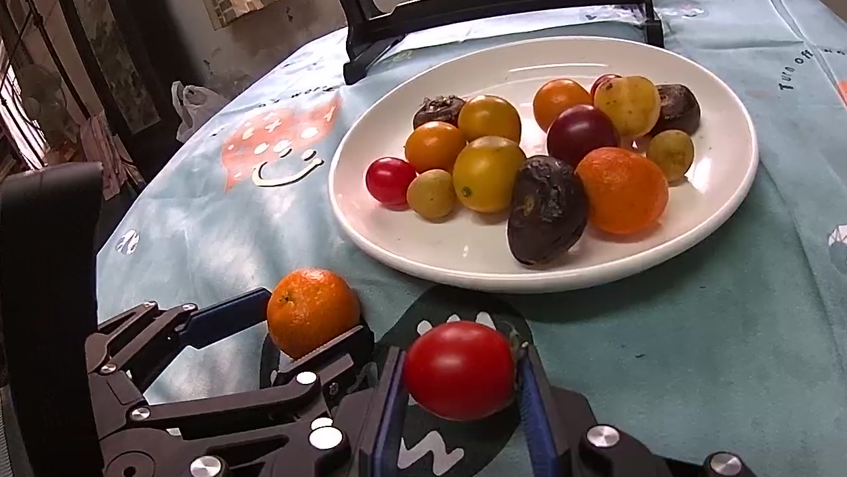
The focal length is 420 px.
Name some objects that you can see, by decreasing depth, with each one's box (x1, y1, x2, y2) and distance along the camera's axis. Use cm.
- white plastic bag: [171, 81, 229, 143]; 98.4 cm
- dark wrinkled avocado: [413, 95, 465, 128]; 26.9 cm
- yellow tomato: [458, 94, 521, 144]; 23.6 cm
- orange tomato: [533, 78, 593, 131]; 23.3 cm
- orange tomato: [405, 121, 467, 173]; 23.3 cm
- dark wrinkled avocado: [649, 84, 701, 137]; 21.5 cm
- white oval plate: [328, 36, 759, 293]; 20.8 cm
- yellow tomato: [593, 76, 661, 140]; 20.3 cm
- yellow tomato: [452, 136, 526, 213]; 19.7 cm
- orange tomato: [576, 148, 669, 235]; 16.7 cm
- dark wrinkled avocado: [507, 156, 588, 265]; 16.6 cm

